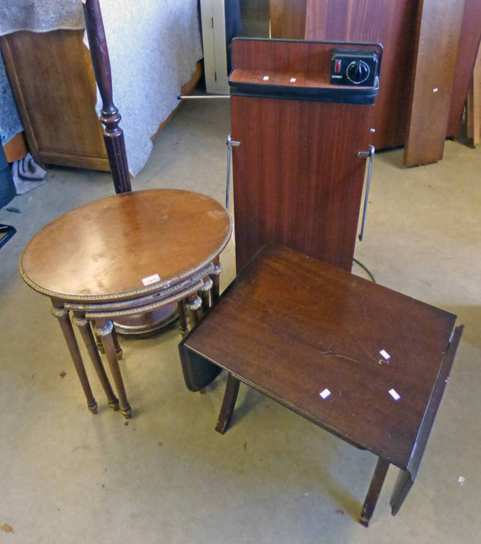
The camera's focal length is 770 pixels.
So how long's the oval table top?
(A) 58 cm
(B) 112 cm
A

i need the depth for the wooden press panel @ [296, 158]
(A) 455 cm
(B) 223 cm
B

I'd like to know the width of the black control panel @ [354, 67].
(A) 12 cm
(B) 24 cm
A

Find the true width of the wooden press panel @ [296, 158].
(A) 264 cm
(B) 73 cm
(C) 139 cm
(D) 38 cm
D

